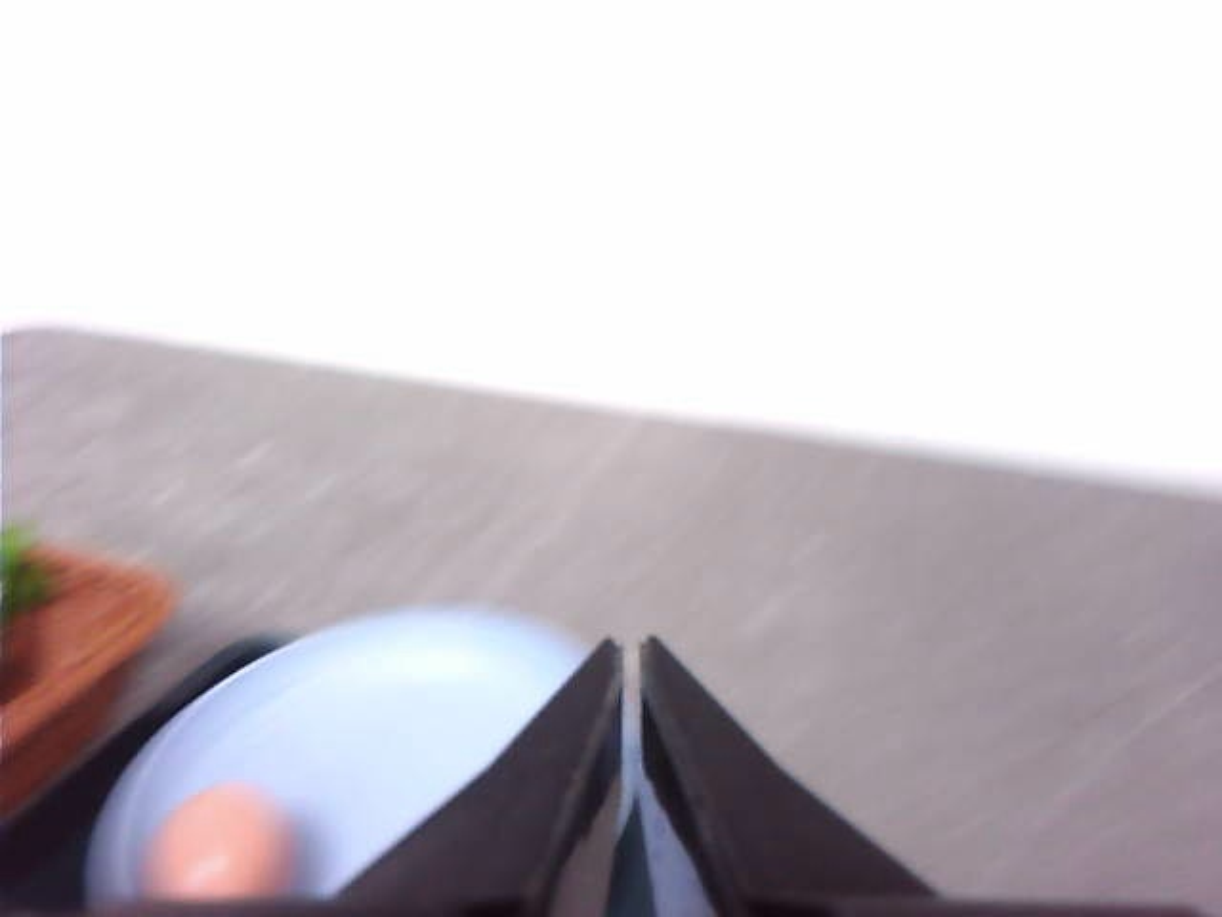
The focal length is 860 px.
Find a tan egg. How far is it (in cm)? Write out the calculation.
Position in the image: (222, 845)
Opposite edges: (151, 841), (291, 841)
Size in the image = 291 - 151 = 140 px
Actual size ≈ 5.0 cm
Depth = focal length · actual size / size in the image = 860 · 5.0 / 140 = 30.7 cm
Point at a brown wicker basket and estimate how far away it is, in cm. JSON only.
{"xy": [107, 606], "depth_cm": 40.6}
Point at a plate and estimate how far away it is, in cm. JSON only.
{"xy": [367, 721], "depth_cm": 40.0}
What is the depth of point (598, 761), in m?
0.087
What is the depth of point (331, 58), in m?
0.699
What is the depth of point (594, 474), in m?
0.647
